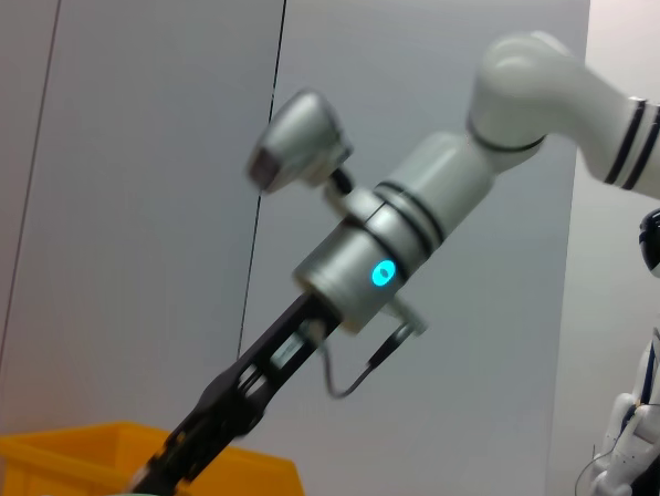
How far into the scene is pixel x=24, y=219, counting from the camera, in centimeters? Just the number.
55.1
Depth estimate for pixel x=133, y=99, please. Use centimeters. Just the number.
67.3
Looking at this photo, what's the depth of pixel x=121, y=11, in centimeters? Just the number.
64.7
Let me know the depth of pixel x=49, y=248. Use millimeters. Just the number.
578
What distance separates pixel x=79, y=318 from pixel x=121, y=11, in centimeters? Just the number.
29.3
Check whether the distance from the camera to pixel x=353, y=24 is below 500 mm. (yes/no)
No.
